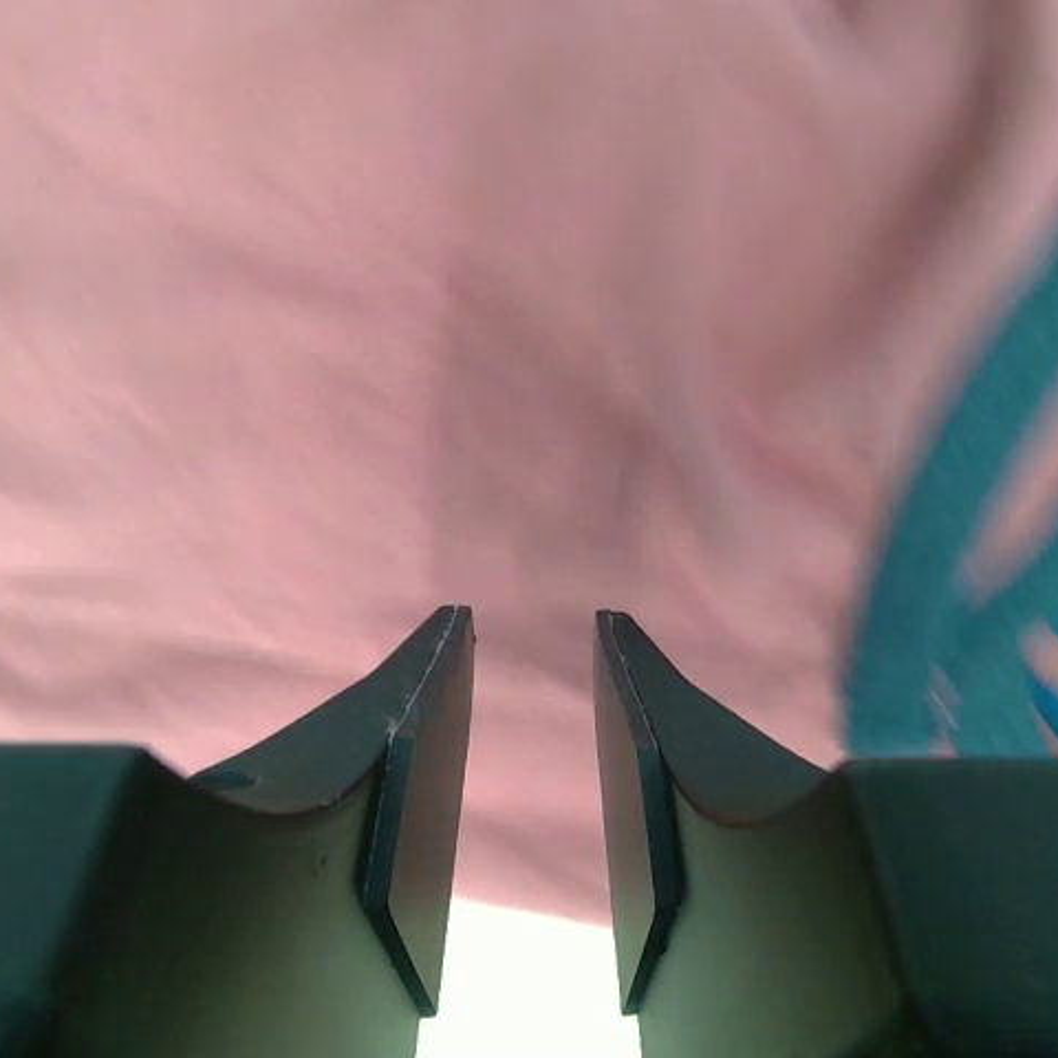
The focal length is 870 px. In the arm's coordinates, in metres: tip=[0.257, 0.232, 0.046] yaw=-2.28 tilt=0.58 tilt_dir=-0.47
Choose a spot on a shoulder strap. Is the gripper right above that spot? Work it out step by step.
Shoulder strap: pixel (924, 644)
Spot straight below the gripper: (555, 565)
Error right in the image ≈ 0.075 m
Error up in the image ≈ -0.012 m
Image right, in the arm's axes = (cos(yaw), sin(yaw)) = (cos(-2.28), sin(-2.28)) = (-0.651, -0.759)
Image up, in the arm's axes = (-sin(yaw), cos(yaw)) = (0.759, -0.651)
Move = error right * image right + error up * image up = 0.075 * (-0.651, -0.759) + (-0.012) * (0.759, -0.651) = (-0.058, -0.049) m
New position = tip + move = (0.257, 0.232) + (-0.058, -0.049) = (0.199, 0.183) m
Length of the move = sqrt((-0.058)^2 + (-0.049)^2) = 0.076 m
Lined up (within 0.02 m)? 0.076 >= 0.02, so no
